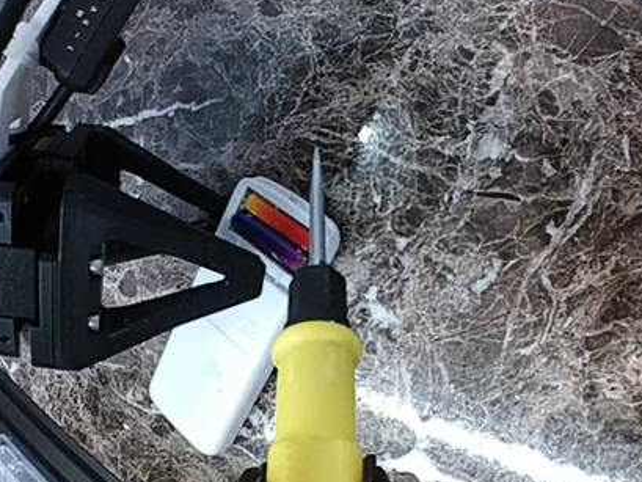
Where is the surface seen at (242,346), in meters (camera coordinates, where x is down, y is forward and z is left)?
(0.047, 0.237, 0.035)

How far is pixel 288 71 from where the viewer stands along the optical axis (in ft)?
0.798

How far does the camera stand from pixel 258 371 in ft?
0.772

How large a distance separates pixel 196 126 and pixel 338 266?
0.358 feet

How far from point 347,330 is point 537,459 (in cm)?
13.0

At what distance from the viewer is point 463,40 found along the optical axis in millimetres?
201

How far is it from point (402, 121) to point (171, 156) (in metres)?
0.131

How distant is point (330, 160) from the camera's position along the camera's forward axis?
0.760 ft

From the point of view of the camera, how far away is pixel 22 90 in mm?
161

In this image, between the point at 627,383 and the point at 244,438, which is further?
the point at 244,438

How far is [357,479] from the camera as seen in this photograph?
3.38 inches

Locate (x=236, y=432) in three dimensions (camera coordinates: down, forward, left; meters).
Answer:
(0.093, 0.249, 0.041)

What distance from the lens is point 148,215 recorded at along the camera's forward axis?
170 millimetres

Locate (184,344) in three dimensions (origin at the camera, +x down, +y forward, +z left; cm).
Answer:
(5.1, 25.5, 6.7)

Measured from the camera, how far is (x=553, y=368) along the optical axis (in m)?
0.184

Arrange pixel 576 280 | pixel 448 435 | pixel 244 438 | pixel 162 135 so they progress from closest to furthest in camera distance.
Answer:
pixel 576 280 < pixel 448 435 < pixel 244 438 < pixel 162 135

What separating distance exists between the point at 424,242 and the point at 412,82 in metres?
0.066

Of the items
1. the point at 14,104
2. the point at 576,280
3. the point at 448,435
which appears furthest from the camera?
the point at 448,435

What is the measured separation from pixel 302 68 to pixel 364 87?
0.114 feet

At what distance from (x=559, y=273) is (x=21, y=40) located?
8.10 inches

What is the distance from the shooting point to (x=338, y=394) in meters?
0.096

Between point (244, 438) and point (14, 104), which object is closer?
point (14, 104)
